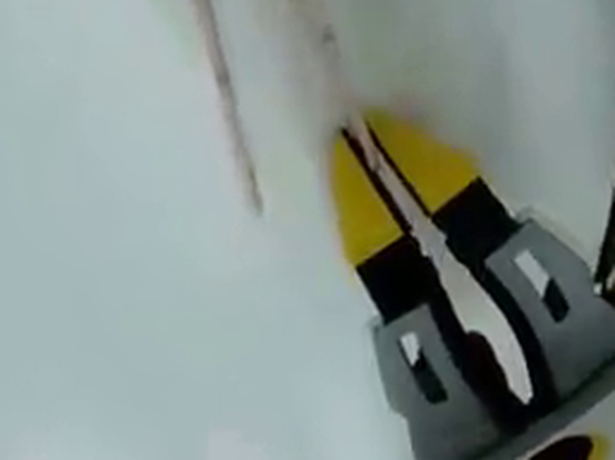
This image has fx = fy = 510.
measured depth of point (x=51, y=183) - 16cm
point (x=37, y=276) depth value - 19cm
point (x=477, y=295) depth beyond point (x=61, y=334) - 10cm
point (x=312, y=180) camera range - 20cm
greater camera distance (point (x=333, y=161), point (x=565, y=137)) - point (x=565, y=137)
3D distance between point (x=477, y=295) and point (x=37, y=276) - 25cm
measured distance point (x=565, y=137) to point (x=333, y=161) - 14cm
